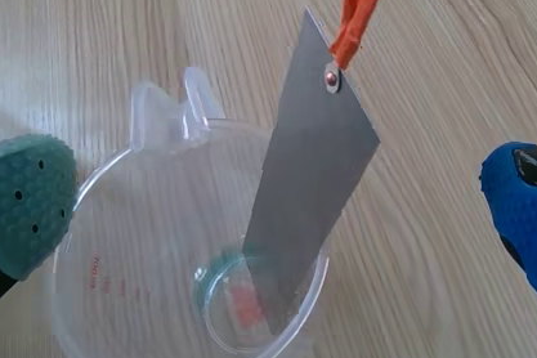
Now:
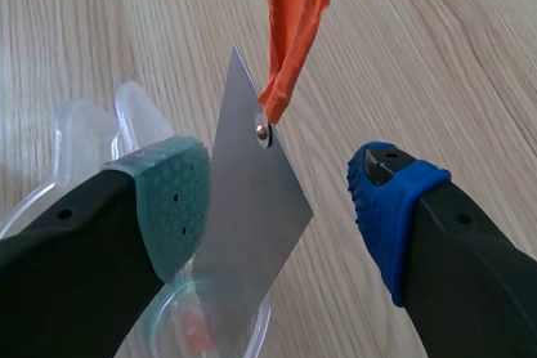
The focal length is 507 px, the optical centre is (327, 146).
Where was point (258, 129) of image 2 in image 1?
[327, 77]
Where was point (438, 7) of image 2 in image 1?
[475, 6]
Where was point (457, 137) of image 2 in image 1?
[496, 126]
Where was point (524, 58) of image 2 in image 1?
out of view
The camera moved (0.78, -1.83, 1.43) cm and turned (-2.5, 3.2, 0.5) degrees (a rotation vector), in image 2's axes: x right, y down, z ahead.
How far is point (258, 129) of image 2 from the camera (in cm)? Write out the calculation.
Match in image 1: (327, 77)
Lens distortion: small
With the camera's turn undone = (327, 77) rotated by (2.5, -3.2, -0.5) degrees = (298, 54)
Shift in y = 54 - 129 = -75 px
Pixels from centre = 54 - 146 = -92 px
Depth = (focal length * move down - pixels from centre * move ahead) / shift = (507 * (-1.83) - (-92) * 1.43) / (-75) = (-927.81 - (-131.56)) / (-75) = -796.25 / (-75) = 10.6 cm
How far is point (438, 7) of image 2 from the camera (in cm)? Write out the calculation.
Match in image 1: (475, 6)
Lens distortion: small
With the camera's turn undone = (475, 6) rotated by (2.5, -3.2, -0.5) degrees = (445, -17)
Shift in y = -17 - 7 = -24 px
Pixels from centre = -17 - 146 = -163 px
Depth = (focal length * move down - pixels from centre * move ahead) / shift = (507 * (-1.83) - (-163) * 1.43) / (-24) = (-927.81 - (-233.09)) / (-24) = -694.72 / (-24) = 28.9 cm
